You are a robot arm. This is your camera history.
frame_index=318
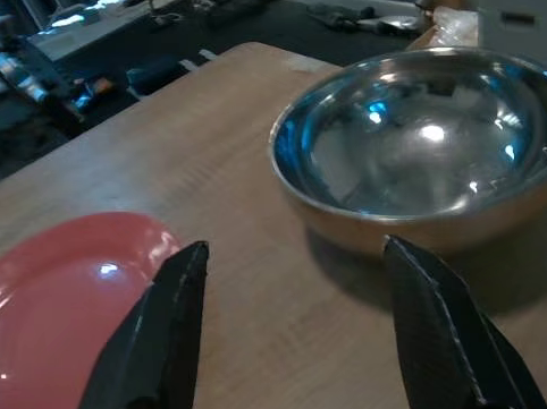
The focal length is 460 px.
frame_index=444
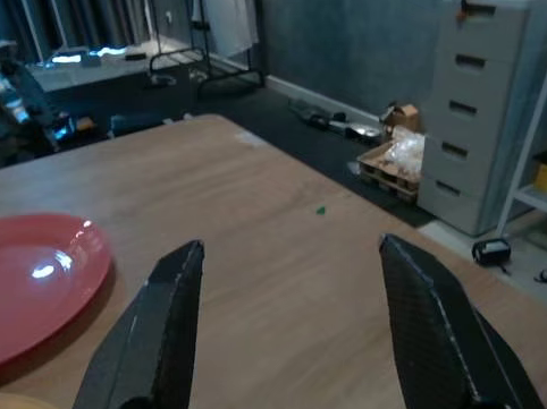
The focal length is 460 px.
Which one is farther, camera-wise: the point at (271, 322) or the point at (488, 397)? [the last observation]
The point at (271, 322).
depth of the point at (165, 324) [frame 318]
75 mm.
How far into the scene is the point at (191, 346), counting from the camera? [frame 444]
88 mm.
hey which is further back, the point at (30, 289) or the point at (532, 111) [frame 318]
The point at (30, 289).
